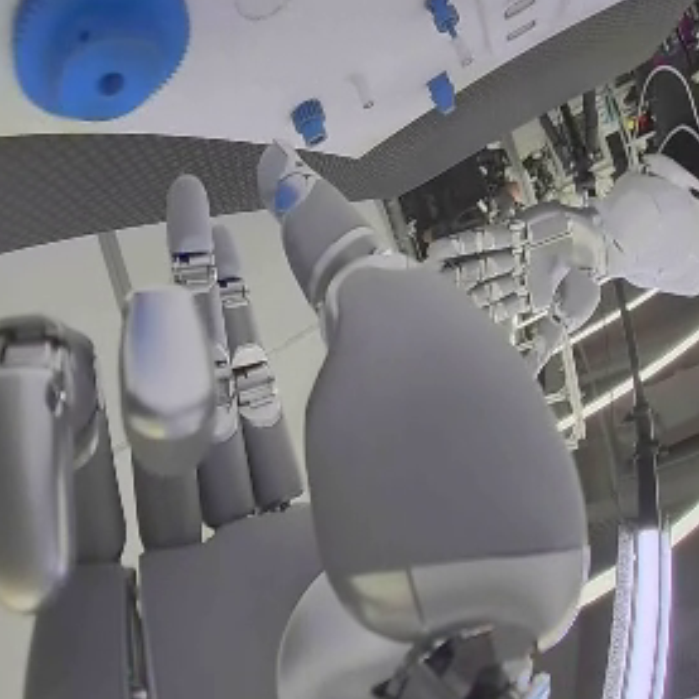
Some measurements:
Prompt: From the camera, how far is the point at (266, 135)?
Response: 0.224 m.

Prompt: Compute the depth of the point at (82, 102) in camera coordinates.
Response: 0.076 m.

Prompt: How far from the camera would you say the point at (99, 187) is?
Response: 0.173 m.

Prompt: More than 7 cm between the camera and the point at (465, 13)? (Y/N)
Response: Y.

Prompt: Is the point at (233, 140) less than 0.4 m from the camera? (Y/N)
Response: Y.

